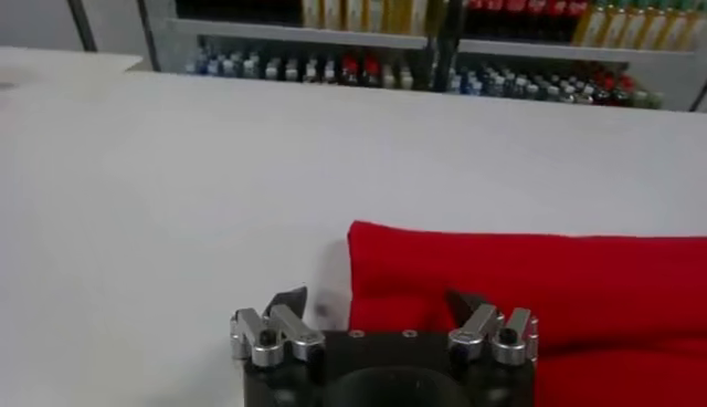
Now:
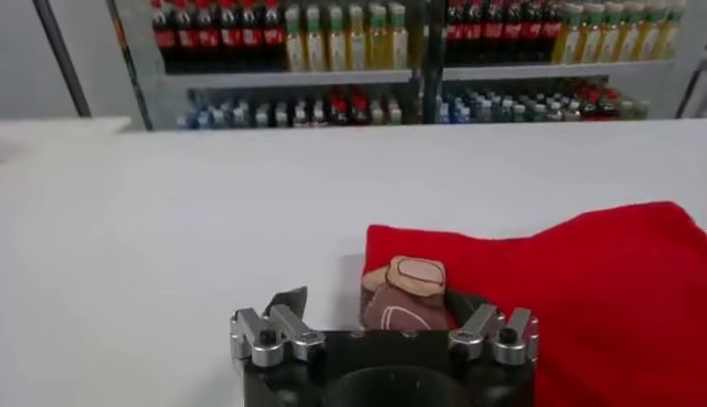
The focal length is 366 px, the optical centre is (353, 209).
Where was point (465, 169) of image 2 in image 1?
[467, 141]
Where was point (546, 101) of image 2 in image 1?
[560, 83]
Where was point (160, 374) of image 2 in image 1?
[165, 295]
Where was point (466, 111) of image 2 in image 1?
[478, 85]
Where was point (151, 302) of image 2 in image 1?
[158, 233]
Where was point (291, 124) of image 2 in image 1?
[300, 80]
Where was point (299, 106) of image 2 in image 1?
[311, 64]
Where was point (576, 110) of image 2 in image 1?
[589, 95]
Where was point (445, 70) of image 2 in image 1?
[462, 41]
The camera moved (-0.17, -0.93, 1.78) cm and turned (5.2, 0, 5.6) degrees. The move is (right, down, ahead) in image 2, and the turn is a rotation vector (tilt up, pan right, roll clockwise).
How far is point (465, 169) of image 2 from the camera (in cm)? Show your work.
In image 1: (467, 141)
Lens distortion: small
With the camera's turn undone = (467, 141) rotated by (-5.2, 0, -5.6) degrees = (460, 164)
Disparity in x = 460 − 465 = -5 px, too small to triangulate
Depth ≈ 46.2 cm
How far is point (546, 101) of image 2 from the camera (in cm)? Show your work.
In image 1: (560, 83)
Lens distortion: small
With the camera's turn undone = (560, 83) rotated by (-5.2, 0, -5.6) degrees = (543, 100)
Disparity in x = 543 − 546 = -3 px, too small to triangulate
Depth ≈ 144.6 cm
